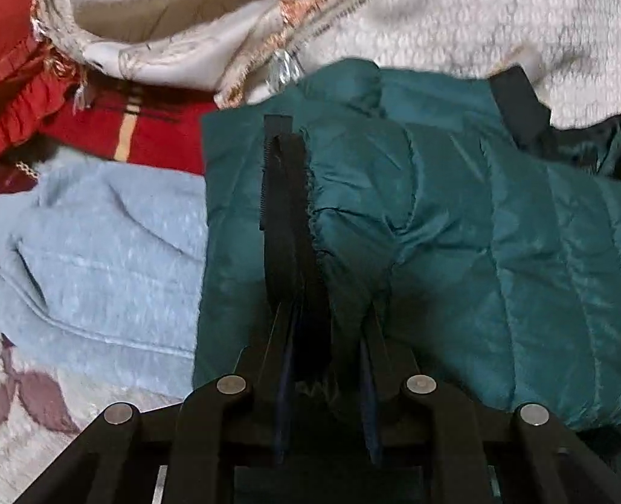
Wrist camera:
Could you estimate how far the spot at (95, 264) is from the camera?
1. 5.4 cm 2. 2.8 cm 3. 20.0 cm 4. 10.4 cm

3

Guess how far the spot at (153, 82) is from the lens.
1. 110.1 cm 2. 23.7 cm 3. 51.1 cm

2

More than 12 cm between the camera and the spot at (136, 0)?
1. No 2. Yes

2

